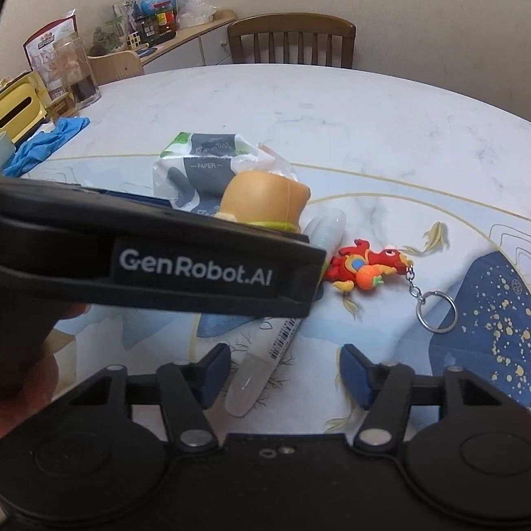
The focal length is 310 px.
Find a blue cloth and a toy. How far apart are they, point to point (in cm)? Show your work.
Blue cloth: pixel (49, 146), depth ≈ 34.0 cm
Toy: pixel (344, 271), depth ≈ 18.2 cm
Offset across the image ≈ 46.7 cm
Depth offset = 34.0 − 18.2 = 15.8 cm
Distance = √(offset across the image² + depth offset²) = √(46.7² + 15.8²) = 49.3 cm
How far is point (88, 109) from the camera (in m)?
0.438
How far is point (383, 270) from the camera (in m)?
0.178
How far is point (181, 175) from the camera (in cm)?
21.3
